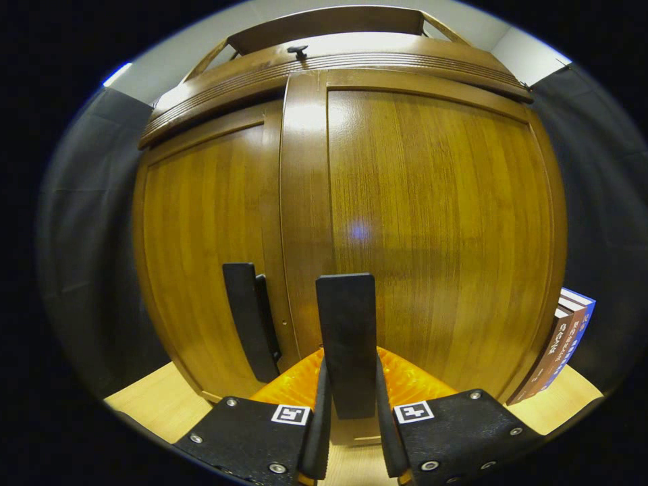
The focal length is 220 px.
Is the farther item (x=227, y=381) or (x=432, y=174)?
(x=227, y=381)

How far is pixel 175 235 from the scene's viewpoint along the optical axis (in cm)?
22.2

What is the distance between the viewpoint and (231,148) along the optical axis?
197 mm

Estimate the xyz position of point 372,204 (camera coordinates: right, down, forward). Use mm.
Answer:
(34, -32, 149)

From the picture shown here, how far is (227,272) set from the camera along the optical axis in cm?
17.0

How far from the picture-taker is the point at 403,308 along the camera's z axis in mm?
155

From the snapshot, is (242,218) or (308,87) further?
(242,218)

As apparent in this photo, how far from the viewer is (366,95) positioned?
0.459 feet

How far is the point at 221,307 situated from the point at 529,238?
324 mm

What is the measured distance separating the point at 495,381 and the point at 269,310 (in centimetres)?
28.4

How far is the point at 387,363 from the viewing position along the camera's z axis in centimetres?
10.3

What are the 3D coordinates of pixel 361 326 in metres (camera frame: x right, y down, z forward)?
(0.019, 0.050, 0.106)

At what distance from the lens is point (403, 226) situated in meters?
0.148

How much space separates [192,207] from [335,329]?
0.215 meters

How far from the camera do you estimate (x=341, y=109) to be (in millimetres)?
145

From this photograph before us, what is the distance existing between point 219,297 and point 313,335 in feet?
0.411

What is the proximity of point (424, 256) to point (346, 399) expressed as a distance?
127mm

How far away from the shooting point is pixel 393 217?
14.8 cm

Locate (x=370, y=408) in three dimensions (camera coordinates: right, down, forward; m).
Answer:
(0.027, 0.124, 0.100)

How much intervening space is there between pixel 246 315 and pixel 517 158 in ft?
0.979

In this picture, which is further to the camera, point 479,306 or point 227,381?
point 227,381
